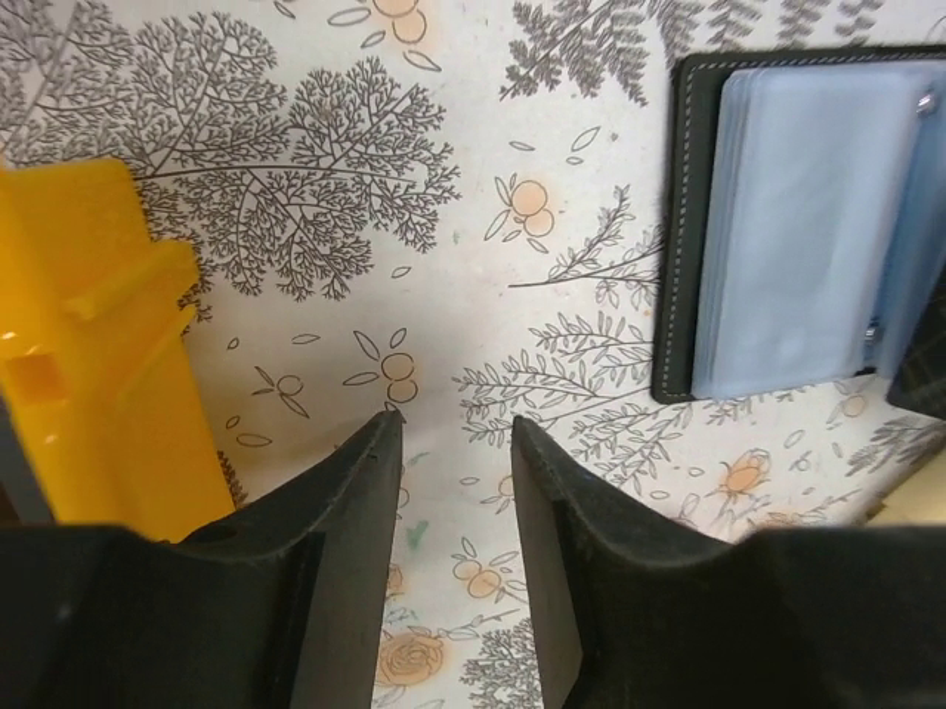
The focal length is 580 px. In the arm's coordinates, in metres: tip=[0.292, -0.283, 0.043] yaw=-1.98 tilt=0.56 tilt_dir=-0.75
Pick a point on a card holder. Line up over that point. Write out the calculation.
Card holder: pixel (806, 240)
Going straight down, the gripper lands at: (435, 386)
Offset right in the image: about 0.108 m
Offset up in the image: about 0.045 m
Image right, in the arm's axes = (cos(yaw), sin(yaw)) = (cos(-1.98), sin(-1.98)) = (-0.398, -0.917)
Image up, in the arm's axes = (-sin(yaw), cos(yaw)) = (0.917, -0.398)
Move = offset right * image right + offset up * image up = 0.108 * (-0.398, -0.917) + 0.045 * (0.917, -0.398) = (-0.002, -0.117) m
New position = tip + move = (0.292, -0.283) + (-0.002, -0.117) = (0.290, -0.400) m
Length of the move = sqrt((-0.002)^2 + (-0.117)^2) = 0.117 m
Lined up to begin with (within 0.02 m)? 0.117 >= 0.02, so no
